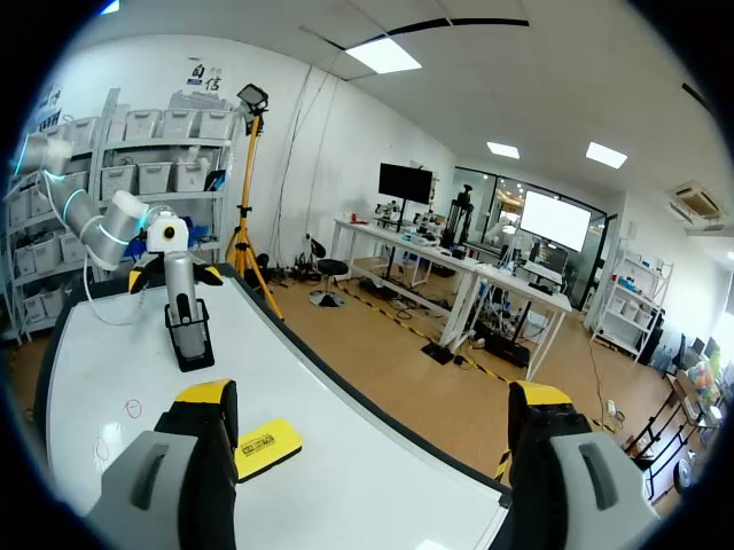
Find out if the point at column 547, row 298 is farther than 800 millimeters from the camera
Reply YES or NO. YES.
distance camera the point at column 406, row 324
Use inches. 88.4 inches.
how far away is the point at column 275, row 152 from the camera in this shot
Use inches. 88.0 inches.
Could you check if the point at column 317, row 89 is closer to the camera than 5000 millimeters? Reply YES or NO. YES.
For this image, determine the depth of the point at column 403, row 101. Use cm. 292.6 centimeters.
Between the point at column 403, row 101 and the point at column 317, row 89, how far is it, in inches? 55.1 inches.
